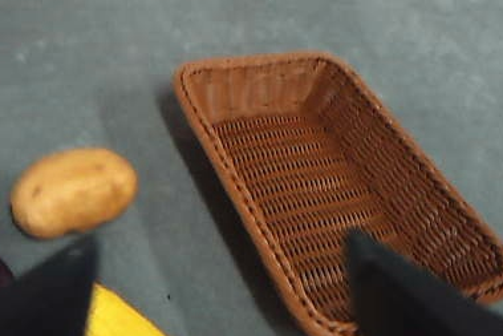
(1) Suppose the left side of the image were blacked out. Would the potato be hidden?
Solution: yes
(2) Scanning the camera image from right to left, does the potato show up later than the gripper?
Solution: yes
